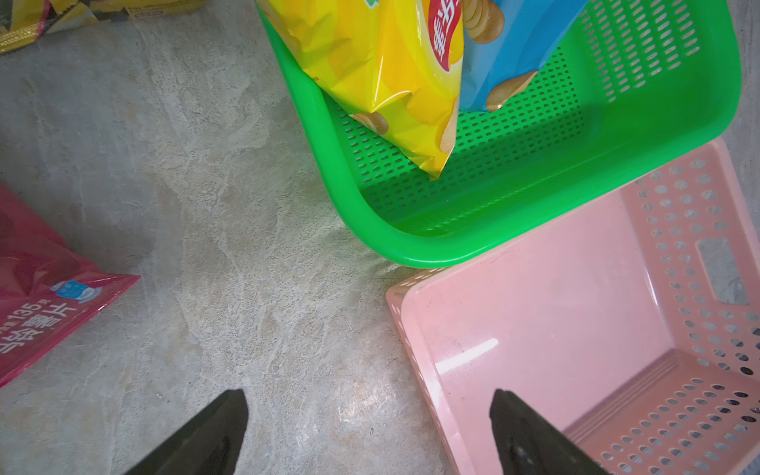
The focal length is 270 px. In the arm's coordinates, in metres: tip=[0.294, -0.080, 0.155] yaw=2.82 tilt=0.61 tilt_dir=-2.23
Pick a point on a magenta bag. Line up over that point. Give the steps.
Magenta bag: pixel (56, 289)
Spot straight below the gripper: (334, 325)
Error right in the image ≈ -0.158 m
Error up in the image ≈ 0.034 m
Image right, in the arm's axes = (cos(yaw), sin(yaw)) = (cos(2.82), sin(2.82)) = (-0.949, 0.316)
Image up, in the arm's axes = (-sin(yaw), cos(yaw)) = (-0.316, -0.949)
Move = error right × image right + error up × image up = -0.158 × (-0.949, 0.316) + 0.034 × (-0.316, -0.949) = (0.139, -0.082) m
Goal = tip + move = (0.294, -0.080) + (0.139, -0.082) = (0.433, -0.162) m
Distance to move = √(0.139² + (-0.082)²) = 0.161 m
Lined up already (within 0.02 m)? 0.161 ≥ 0.02, so no
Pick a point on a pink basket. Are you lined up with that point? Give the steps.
Pink basket: pixel (587, 319)
Spot straight below the gripper: (334, 325)
Error right in the image ≈ 0.276 m
Error up in the image ≈ -0.004 m
Image right, in the arm's axes = (cos(yaw), sin(yaw)) = (cos(2.82), sin(2.82)) = (-0.949, 0.316)
Image up, in the arm's axes = (-sin(yaw), cos(yaw)) = (-0.316, -0.949)
Move = error right × image right + error up × image up = 0.276 × (-0.949, 0.316) + (-0.004) × (-0.316, -0.949) = (-0.261, 0.091) m
Goal = tip + move = (0.294, -0.080) + (-0.261, 0.091) = (0.033, 0.011) m
Distance to move = √((-0.261)² + 0.091²) = 0.276 m
Lined up (within 0.02 m)? 0.276 ≥ 0.02, so no
